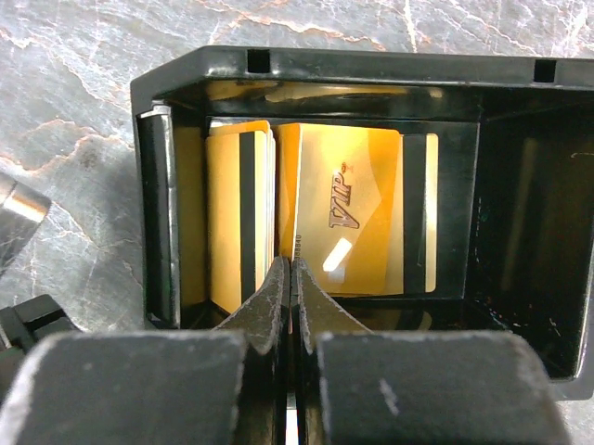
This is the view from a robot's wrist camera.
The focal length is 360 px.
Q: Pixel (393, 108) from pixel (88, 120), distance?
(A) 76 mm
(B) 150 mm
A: B
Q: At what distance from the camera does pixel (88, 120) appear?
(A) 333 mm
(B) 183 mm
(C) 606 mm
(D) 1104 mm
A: B
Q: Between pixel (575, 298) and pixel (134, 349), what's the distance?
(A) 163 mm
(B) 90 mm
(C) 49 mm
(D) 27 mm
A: A
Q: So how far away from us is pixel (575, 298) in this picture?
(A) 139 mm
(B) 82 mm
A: A
